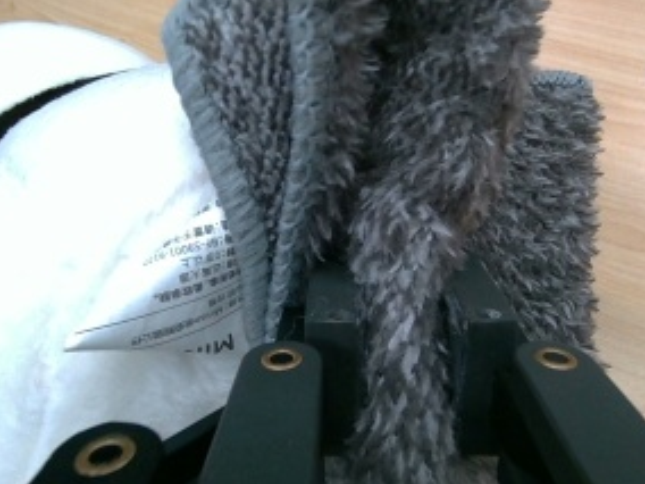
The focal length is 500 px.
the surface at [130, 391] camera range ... 9.5 centimetres.
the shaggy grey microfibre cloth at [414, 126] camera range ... 8.8 centimetres.
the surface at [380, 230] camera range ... 8.5 centimetres.
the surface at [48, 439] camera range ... 9.3 centimetres.
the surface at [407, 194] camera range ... 8.7 centimetres.
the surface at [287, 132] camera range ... 8.9 centimetres.
